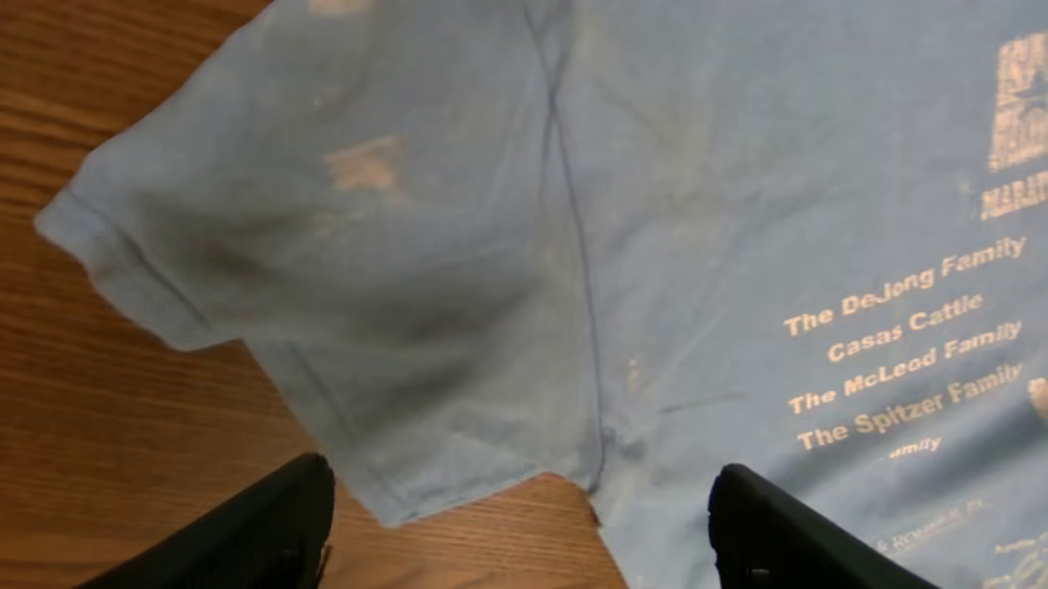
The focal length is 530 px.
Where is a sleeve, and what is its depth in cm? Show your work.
Pixel: (321, 218)
Endpoints: (116, 307), (572, 215)
Apparent span = √((572 − 116)² + (307 − 215)²) = 465 px
True span ≈ 15.6 cm
Distance = focal length × true span / apparent span = 530 × 15.6 / 465 = 17.8 cm
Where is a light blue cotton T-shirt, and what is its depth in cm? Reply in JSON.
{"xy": [606, 242], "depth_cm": 20.2}
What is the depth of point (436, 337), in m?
0.20
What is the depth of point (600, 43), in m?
0.18
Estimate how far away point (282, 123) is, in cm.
17.4
